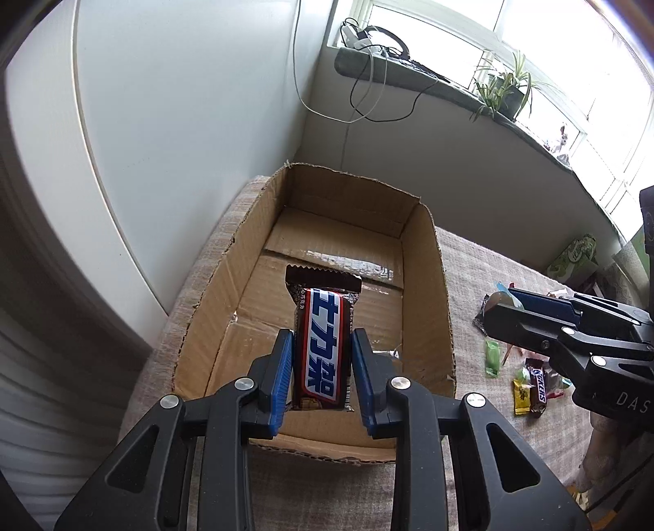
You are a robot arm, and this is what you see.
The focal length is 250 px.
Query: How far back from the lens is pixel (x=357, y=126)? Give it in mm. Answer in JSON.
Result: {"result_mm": 580}
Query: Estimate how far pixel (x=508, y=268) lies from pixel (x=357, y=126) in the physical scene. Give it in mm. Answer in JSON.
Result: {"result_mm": 499}
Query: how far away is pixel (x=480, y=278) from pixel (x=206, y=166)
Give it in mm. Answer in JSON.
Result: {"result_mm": 367}
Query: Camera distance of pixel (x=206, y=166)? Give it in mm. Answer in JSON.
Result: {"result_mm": 215}
